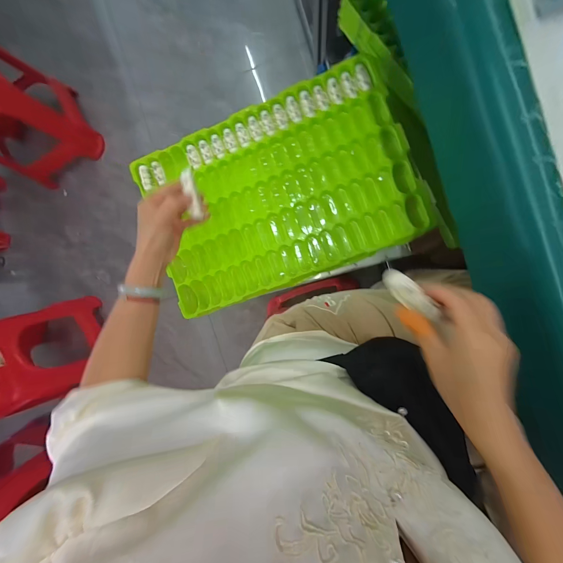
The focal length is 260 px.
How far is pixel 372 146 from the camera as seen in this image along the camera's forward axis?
54.2 centimetres

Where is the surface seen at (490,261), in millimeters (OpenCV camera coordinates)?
(243, -24, 303)

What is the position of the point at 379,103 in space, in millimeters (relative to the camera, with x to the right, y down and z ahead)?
(204, -369, 540)

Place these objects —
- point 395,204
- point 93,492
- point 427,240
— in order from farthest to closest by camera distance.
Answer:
point 427,240
point 395,204
point 93,492

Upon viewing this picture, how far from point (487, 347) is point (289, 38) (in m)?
1.465

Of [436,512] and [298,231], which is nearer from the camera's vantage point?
[436,512]

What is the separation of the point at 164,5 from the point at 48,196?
1086mm

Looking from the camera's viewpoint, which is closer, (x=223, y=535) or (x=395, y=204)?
(x=223, y=535)

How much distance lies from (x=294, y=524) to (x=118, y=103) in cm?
161.2

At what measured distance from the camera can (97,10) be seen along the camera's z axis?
1.236m

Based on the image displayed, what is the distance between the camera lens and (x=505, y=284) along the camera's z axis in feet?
0.959

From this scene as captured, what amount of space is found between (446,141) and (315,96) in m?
0.362

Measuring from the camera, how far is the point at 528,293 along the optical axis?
0.904ft

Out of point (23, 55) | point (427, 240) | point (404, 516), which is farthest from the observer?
point (23, 55)

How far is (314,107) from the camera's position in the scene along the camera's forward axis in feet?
1.827

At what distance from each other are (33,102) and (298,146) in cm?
116.2

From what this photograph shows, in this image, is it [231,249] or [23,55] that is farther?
[23,55]

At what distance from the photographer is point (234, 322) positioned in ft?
3.885

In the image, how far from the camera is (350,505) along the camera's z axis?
0.177 m

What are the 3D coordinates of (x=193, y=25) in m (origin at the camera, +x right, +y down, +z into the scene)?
(-0.408, -1.187, 1.208)

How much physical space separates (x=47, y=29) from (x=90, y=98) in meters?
0.397

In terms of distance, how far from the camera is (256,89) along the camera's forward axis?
3.937ft

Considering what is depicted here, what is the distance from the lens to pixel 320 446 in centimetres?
19.5
